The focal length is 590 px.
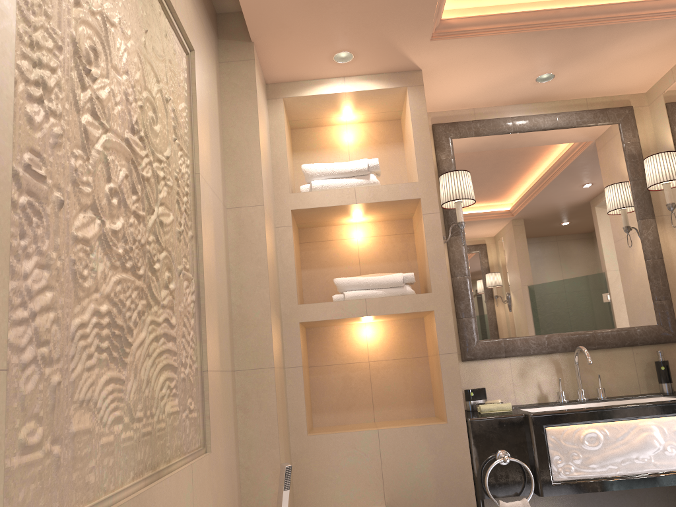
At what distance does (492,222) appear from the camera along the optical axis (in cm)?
318

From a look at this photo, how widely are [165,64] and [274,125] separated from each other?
1.10 m

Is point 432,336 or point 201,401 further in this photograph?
point 432,336

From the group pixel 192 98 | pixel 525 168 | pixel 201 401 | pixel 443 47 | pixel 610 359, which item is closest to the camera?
pixel 201 401

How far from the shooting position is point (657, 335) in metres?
3.02

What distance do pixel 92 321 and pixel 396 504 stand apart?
180cm

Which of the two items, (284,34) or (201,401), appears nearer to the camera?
(201,401)

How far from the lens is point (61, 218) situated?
99 cm

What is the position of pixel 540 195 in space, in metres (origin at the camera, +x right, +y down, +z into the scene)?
(1.11, -0.32, 3.20)

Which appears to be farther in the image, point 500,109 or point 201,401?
point 500,109

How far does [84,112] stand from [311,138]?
6.92 ft

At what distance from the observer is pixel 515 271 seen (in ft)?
10.2

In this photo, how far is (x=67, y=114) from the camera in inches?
41.4

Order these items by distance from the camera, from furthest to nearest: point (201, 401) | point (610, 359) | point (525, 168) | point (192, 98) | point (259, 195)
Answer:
1. point (525, 168)
2. point (610, 359)
3. point (259, 195)
4. point (192, 98)
5. point (201, 401)

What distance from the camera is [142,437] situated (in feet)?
4.17

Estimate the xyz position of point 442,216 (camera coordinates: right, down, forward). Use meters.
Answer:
(0.57, -0.20, 3.21)

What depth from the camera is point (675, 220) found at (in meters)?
3.15

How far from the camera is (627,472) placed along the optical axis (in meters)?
2.44

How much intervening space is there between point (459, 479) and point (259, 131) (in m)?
1.68

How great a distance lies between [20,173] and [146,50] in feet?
2.64

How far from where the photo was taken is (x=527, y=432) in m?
2.50

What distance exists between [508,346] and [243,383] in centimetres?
148

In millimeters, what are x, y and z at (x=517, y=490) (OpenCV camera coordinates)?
(755, 996, 2456)
